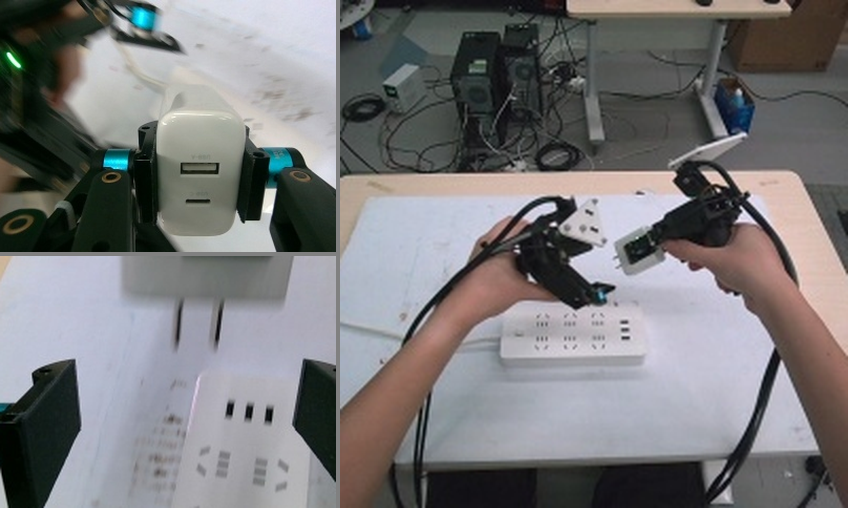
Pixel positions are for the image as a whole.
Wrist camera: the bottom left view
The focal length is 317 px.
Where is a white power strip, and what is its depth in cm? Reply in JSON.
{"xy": [237, 471], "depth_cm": 21.7}
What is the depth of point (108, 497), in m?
0.261
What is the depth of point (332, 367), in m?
0.103
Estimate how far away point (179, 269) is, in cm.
14.6
